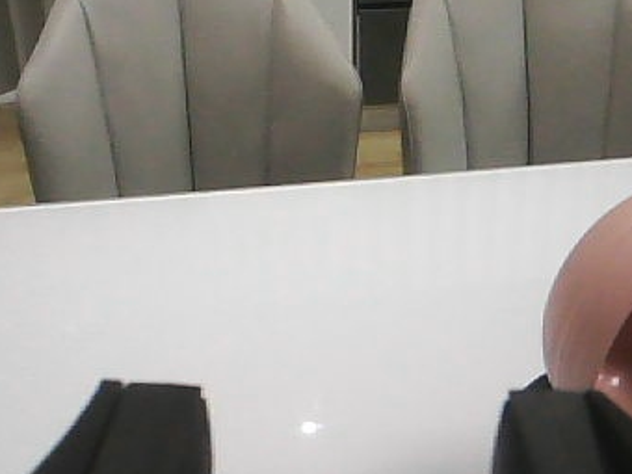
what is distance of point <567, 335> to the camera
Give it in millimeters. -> 354 mm
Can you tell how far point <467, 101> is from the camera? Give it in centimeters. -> 137 cm
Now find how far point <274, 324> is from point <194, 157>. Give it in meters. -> 0.74 m
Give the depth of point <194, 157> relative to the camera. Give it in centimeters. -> 139 cm
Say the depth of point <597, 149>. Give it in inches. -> 55 in
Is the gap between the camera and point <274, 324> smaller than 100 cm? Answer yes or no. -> yes
